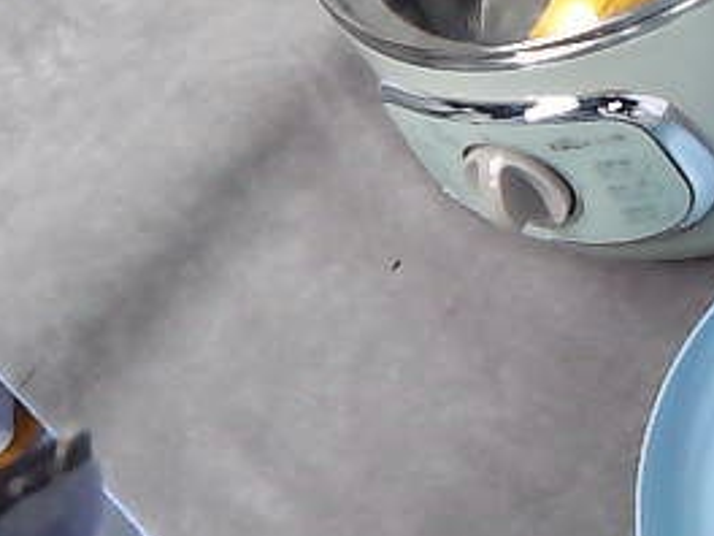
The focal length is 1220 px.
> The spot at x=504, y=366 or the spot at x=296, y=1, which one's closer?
the spot at x=504, y=366
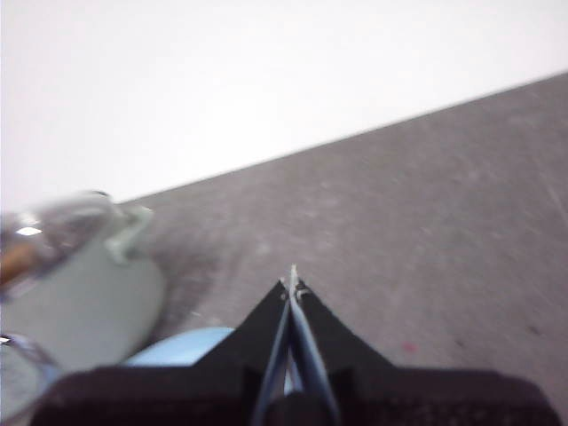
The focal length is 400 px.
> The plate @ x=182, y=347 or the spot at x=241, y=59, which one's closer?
the plate @ x=182, y=347
